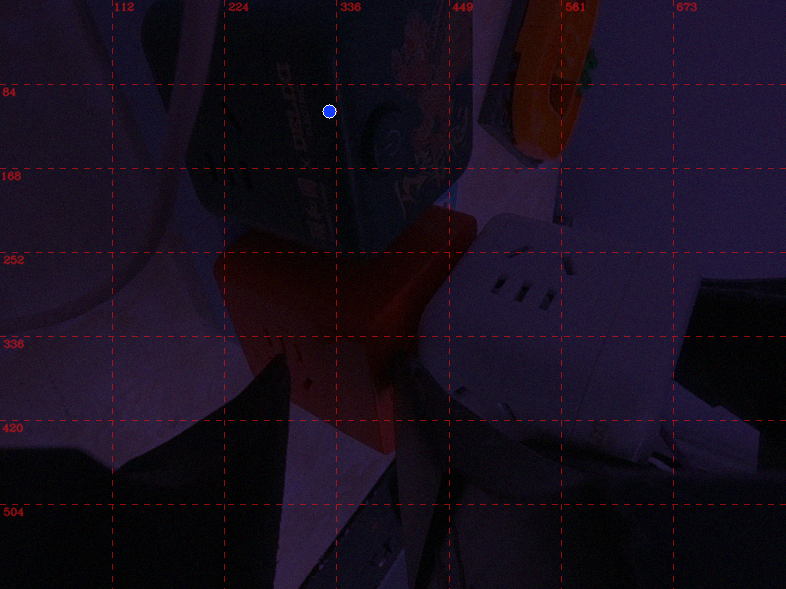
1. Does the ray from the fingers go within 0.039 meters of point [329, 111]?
No
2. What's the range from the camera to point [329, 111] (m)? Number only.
0.10
